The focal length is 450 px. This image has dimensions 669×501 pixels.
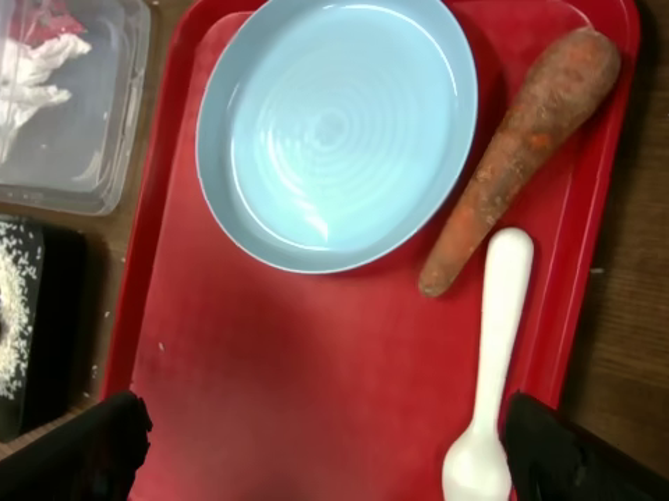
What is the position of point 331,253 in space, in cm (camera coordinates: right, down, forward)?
(-0.2, 0.2, 27.9)

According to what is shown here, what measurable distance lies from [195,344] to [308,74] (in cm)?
20.4

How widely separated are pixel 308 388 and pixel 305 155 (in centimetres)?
14.9

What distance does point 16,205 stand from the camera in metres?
0.431

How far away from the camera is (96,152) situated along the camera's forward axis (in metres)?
0.375

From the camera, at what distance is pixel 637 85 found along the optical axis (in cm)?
22.2

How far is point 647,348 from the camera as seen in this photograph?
0.214m

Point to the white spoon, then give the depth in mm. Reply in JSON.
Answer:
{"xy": [492, 363], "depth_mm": 233}

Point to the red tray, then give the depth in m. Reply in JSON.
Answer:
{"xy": [230, 376], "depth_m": 0.311}

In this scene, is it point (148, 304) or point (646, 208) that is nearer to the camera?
point (646, 208)

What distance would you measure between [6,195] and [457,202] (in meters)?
0.433

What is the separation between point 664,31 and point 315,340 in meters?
0.244

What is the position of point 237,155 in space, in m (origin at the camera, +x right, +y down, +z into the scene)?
(-0.068, -0.067, 0.315)

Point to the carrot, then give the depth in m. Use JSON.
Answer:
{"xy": [523, 153], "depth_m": 0.213}

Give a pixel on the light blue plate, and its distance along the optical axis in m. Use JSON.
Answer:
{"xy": [337, 132], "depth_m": 0.284}

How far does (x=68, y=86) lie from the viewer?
1.298ft

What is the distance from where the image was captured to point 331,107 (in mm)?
287

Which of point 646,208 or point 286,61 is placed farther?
point 286,61

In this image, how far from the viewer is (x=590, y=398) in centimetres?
22.2

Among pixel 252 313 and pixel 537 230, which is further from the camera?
pixel 252 313

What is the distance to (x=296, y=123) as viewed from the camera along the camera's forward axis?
0.297 metres
